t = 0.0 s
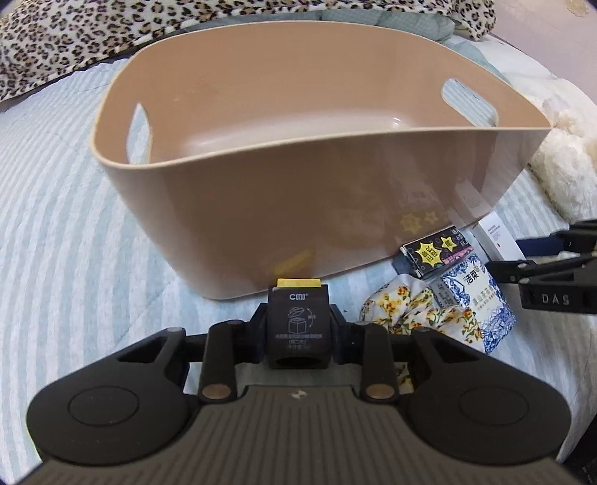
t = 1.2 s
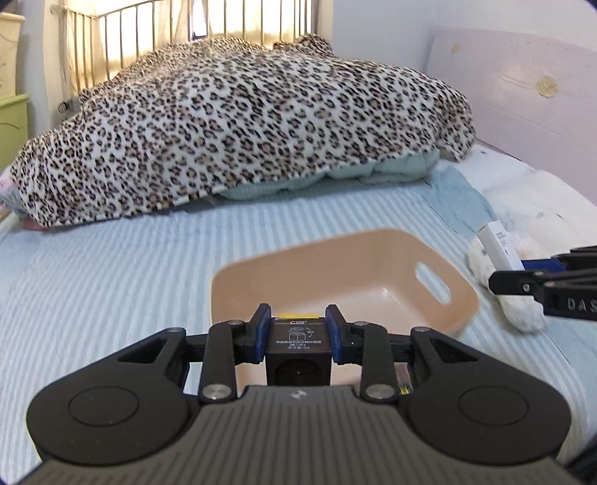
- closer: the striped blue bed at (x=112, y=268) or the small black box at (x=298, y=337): The small black box
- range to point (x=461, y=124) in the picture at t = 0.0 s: 22.7 cm
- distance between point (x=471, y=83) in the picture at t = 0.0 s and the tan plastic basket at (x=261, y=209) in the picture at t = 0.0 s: 25.1 cm
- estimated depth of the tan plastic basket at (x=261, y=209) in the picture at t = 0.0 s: 9.3 cm
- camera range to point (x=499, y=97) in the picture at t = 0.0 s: 17.5 cm
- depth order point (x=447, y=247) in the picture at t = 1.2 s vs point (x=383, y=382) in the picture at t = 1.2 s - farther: Point (x=447, y=247) in the picture at t = 1.2 s
